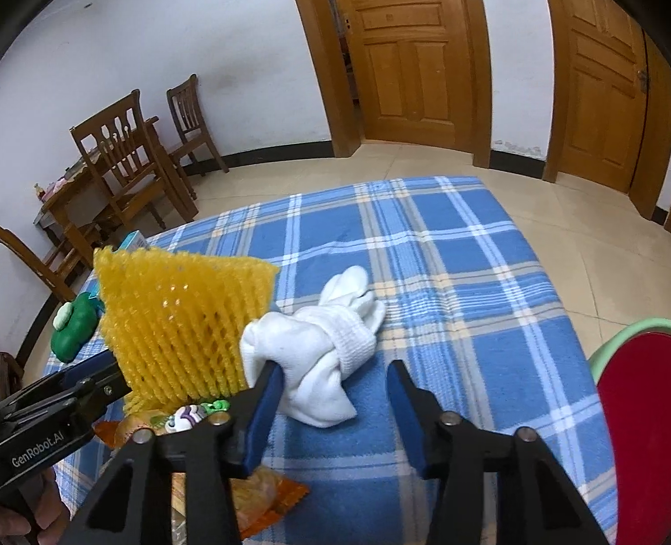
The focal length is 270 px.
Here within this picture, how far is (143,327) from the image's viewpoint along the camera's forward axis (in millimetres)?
90

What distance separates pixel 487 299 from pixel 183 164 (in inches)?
107.37

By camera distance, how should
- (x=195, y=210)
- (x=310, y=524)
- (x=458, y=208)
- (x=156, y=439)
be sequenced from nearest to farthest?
(x=156, y=439)
(x=310, y=524)
(x=458, y=208)
(x=195, y=210)

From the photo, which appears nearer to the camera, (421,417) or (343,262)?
(421,417)

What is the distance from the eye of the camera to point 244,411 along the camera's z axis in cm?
7.7

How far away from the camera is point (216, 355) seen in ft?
0.37

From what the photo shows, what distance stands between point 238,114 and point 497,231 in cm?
205.7

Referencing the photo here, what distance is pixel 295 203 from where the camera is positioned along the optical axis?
0.27 metres

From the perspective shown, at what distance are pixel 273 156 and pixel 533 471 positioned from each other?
2142 mm

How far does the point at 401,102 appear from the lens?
1530 mm

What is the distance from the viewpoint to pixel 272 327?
11.1 centimetres

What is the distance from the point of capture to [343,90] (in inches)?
58.02

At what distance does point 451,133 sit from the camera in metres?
1.49

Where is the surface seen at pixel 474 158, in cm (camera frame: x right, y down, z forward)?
(81.0, -68.9, 136.4)

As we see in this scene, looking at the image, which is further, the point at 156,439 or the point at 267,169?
the point at 267,169

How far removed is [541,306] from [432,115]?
1.77 meters

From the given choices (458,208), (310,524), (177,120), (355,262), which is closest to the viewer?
(310,524)

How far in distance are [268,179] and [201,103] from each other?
93.8 cm

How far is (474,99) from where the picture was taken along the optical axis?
3.937ft

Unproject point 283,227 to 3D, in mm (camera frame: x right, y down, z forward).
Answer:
(-47, -42, 247)

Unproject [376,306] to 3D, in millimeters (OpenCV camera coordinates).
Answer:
(23, 18, 150)

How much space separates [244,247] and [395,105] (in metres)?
1.80

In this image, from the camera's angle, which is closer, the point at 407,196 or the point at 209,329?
the point at 209,329
